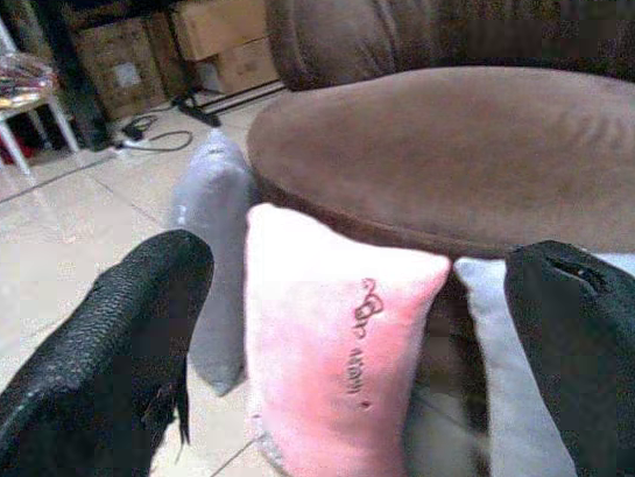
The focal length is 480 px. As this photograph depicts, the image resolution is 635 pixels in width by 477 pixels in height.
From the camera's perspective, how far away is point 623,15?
712mm

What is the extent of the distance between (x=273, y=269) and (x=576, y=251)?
1.613 feet

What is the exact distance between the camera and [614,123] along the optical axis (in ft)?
1.836

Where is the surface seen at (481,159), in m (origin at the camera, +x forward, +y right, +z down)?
(0.534, 0.186, -0.090)

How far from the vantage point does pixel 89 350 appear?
6.1cm

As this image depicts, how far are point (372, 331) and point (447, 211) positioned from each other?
151mm

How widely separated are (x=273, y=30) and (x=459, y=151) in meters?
0.494

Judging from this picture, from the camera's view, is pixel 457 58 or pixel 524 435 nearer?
pixel 524 435

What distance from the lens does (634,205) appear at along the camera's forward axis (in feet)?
1.502

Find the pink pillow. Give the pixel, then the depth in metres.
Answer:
[341, 342], 0.503 metres

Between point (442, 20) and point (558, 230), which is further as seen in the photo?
point (442, 20)

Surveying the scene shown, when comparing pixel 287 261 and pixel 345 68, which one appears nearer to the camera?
pixel 287 261

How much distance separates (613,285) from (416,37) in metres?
0.937

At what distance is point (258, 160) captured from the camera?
0.724 metres

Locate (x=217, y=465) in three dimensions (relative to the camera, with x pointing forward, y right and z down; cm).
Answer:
(72.4, -15.1, 34.2)

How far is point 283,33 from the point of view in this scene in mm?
861

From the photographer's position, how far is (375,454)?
0.551m

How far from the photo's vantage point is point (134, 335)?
6.6cm
